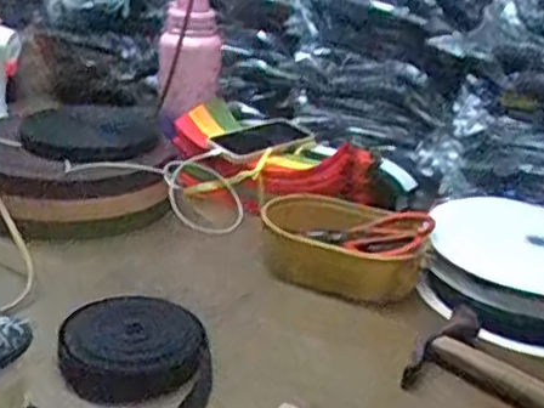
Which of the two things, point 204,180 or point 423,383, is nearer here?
point 423,383

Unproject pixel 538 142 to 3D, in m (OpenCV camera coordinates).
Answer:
(0.318, -0.073, 0.906)

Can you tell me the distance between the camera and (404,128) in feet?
3.32

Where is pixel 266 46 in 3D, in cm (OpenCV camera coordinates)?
(-0.8, -23.1, 110.6)

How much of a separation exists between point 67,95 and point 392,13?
0.58 meters

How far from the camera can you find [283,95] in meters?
1.12

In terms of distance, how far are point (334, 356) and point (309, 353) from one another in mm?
31

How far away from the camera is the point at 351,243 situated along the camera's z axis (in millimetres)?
860

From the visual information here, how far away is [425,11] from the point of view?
37.32 inches

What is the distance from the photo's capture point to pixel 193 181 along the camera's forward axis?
3.369 feet

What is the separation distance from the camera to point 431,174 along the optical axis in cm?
103.6

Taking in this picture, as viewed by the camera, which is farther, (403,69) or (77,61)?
(77,61)

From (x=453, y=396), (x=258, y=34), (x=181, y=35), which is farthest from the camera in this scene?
(x=258, y=34)

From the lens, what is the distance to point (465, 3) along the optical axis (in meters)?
0.92

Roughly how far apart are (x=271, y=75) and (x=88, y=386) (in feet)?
2.03

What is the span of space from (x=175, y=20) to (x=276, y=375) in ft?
1.58

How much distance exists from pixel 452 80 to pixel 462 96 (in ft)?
0.08

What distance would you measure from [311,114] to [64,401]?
0.61 metres

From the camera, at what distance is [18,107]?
1.34m

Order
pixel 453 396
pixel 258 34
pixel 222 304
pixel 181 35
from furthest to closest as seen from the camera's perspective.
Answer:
pixel 258 34, pixel 181 35, pixel 222 304, pixel 453 396

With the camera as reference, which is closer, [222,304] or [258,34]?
[222,304]

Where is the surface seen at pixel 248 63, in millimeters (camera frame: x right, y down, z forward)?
(-36, -212, 1136)

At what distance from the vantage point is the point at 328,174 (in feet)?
2.98
